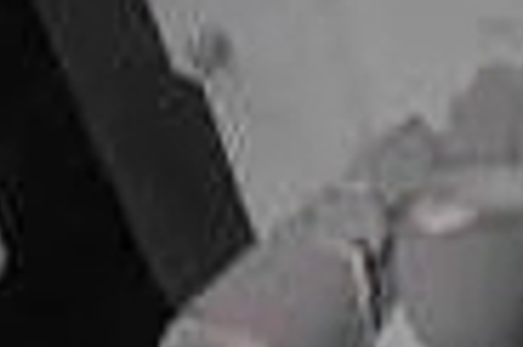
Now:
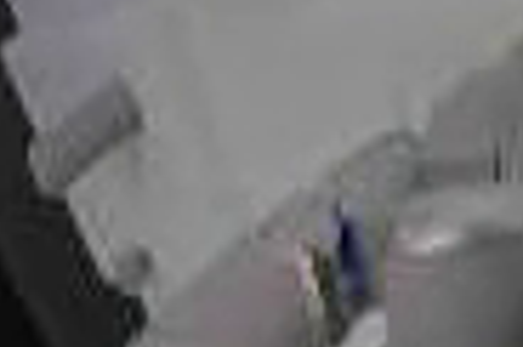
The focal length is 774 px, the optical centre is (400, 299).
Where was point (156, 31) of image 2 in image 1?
out of view
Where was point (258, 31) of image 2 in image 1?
out of view
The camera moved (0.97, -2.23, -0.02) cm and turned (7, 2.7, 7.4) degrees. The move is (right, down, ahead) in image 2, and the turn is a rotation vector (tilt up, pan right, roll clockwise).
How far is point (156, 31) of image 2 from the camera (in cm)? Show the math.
Match in image 1: out of view, so can't triangulate
Depth by eye: about 20.8 cm
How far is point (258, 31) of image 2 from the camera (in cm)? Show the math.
Match in image 1: out of view, so can't triangulate
Depth by eye: about 19.0 cm
